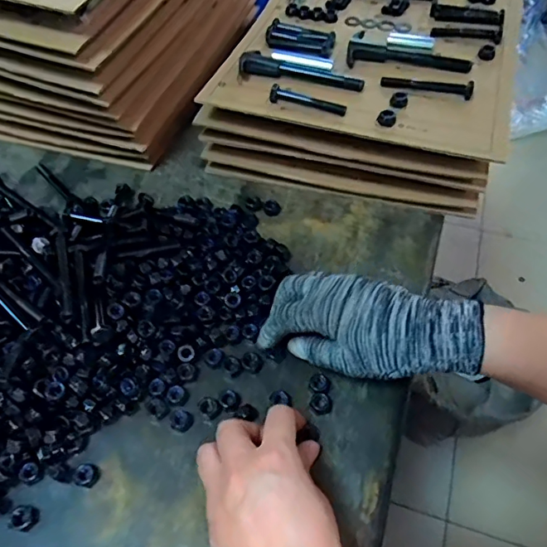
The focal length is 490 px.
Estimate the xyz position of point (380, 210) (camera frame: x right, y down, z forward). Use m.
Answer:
(0.114, -0.066, 0.520)

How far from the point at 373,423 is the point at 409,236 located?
200 millimetres

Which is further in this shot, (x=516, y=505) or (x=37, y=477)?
(x=516, y=505)

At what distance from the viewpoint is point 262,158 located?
0.536 m

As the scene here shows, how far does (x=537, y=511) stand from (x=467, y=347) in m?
0.893

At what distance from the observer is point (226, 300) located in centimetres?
44.2

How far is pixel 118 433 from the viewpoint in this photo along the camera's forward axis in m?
0.395

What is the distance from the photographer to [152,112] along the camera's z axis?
0.549 m

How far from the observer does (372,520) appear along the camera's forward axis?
349mm

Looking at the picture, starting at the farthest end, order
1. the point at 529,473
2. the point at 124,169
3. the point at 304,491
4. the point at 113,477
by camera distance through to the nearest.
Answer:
the point at 529,473 > the point at 124,169 > the point at 113,477 > the point at 304,491

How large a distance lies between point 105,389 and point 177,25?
16.35 inches

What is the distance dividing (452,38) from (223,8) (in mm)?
301

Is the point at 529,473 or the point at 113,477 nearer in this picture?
the point at 113,477

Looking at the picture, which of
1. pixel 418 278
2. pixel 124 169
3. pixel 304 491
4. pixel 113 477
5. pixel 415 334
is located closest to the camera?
pixel 304 491

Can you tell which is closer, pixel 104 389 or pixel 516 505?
pixel 104 389

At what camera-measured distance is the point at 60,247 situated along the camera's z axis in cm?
42.6

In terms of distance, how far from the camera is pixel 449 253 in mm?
1366

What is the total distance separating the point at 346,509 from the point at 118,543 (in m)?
0.164

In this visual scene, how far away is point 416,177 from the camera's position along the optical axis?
48.7cm

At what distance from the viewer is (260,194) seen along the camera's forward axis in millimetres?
543

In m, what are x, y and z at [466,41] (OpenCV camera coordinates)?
(0.213, -0.257, 0.541)

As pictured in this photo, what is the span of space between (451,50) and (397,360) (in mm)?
379

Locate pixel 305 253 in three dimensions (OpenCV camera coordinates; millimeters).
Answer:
(32, -20, 492)
